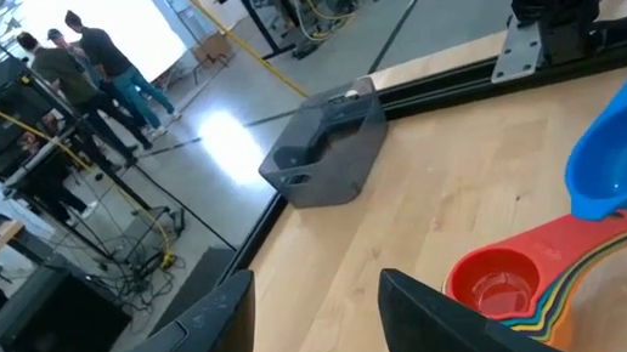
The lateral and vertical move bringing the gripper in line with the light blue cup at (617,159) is 5.7 inches right and 0.8 inches up.
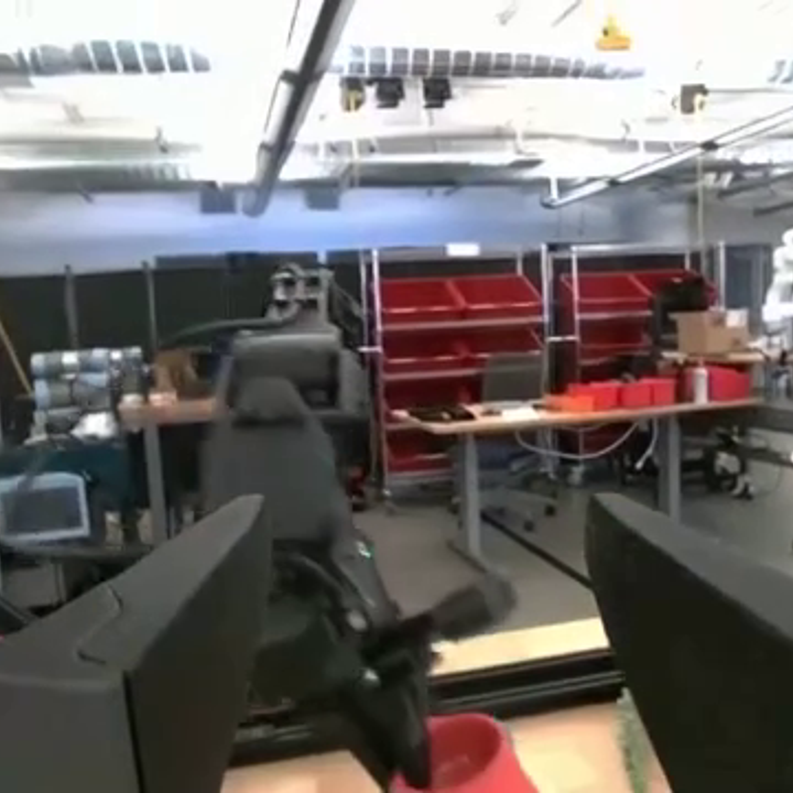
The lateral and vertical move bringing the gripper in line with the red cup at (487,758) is 2.3 inches right and 9.9 inches down.
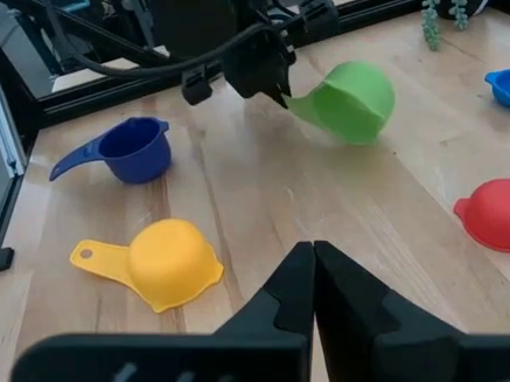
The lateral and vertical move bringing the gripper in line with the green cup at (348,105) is 2.3 inches right and 0.3 inches up.
